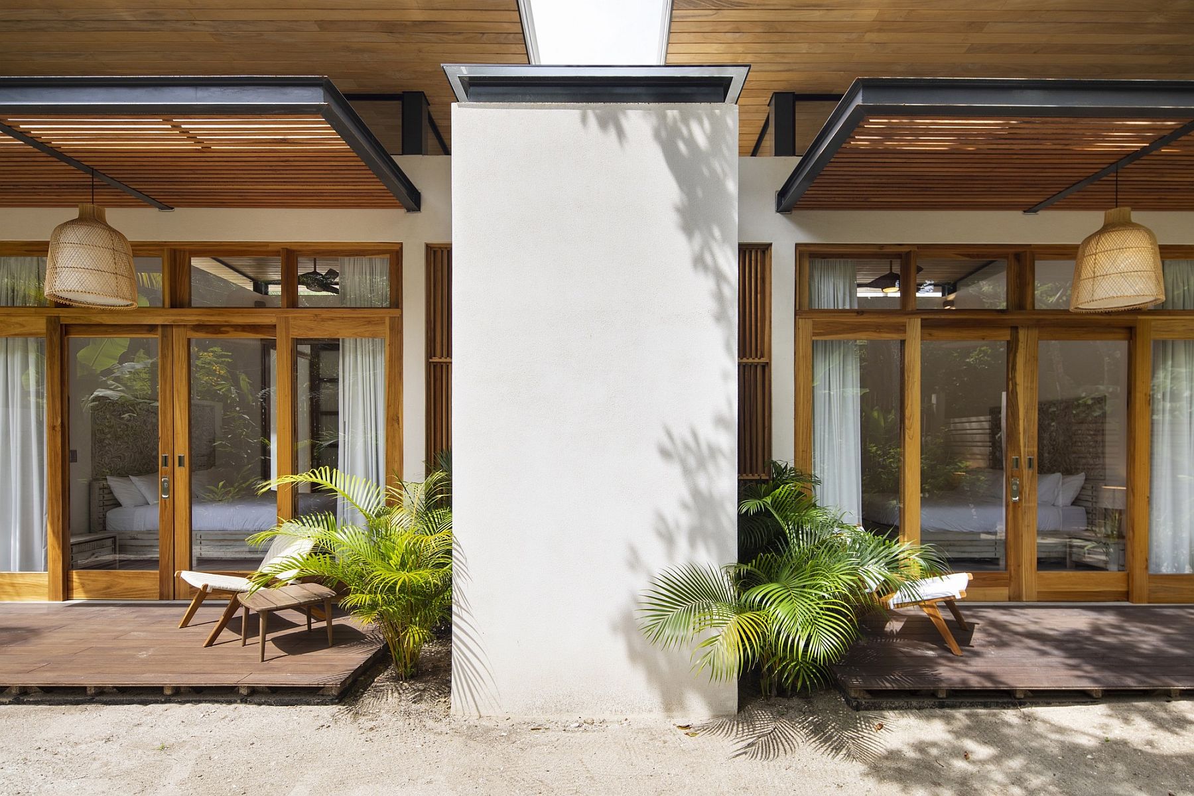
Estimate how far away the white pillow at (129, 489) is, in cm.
533.2
